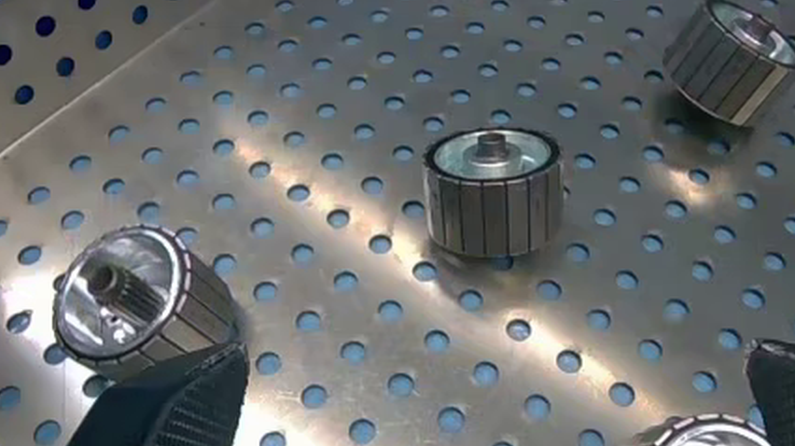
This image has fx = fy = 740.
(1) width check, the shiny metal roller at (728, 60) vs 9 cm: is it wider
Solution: No.
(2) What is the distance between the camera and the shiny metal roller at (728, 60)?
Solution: Maybe 22.8 cm.
